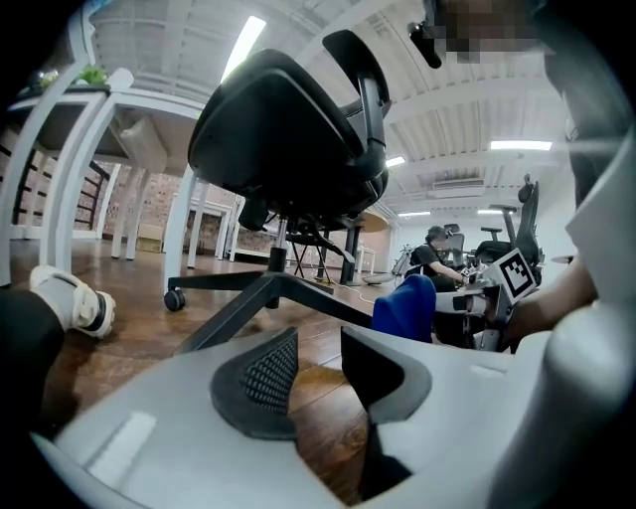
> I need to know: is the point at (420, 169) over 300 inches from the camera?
no
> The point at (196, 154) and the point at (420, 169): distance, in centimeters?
They're about 455.6 centimeters apart.
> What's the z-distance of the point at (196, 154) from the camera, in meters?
It's about 0.261 meters away.
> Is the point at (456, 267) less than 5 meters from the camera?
yes
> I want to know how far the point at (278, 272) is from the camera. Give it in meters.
Roughly 0.410 meters from the viewpoint.
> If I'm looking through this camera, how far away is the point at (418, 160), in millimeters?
It's 3086 millimeters away.
